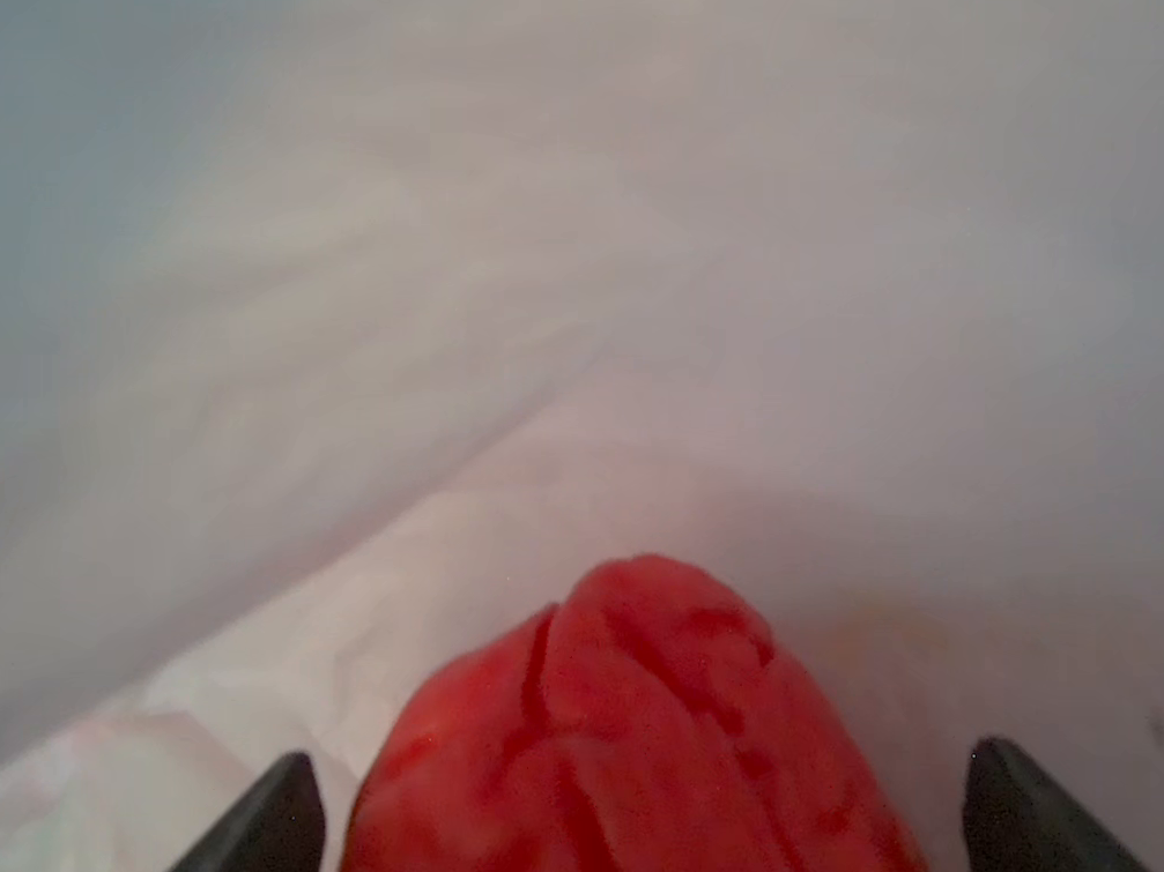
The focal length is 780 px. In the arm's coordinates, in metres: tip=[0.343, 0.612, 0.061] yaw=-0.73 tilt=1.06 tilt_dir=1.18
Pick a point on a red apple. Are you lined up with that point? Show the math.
Red apple: at (647, 852)
Spot straight below the gripper: (624, 786)
Gap right in the image ≈ 0.011 m
Gap up in the image ≈ -0.006 m
Image right, in the arm's axes = (cos(yaw), sin(yaw)) = (cos(-0.73), sin(-0.73)) = (0.745, -0.667)
Image up, in the arm's axes = (-sin(yaw), cos(yaw)) = (0.667, 0.745)
Move = gap right * image right + gap up * image up = 0.011 * (0.745, -0.667) + (-0.006) * (0.667, 0.745) = (0.004, -0.012) m
New position = tip + move = (0.343, 0.612) + (0.004, -0.012) = (0.347, 0.600) m
Length of the move = sqrt(0.004^2 + (-0.012)^2) = 0.013 m
Lined up (within 0.02 m)? 0.013 < 0.02, so yes
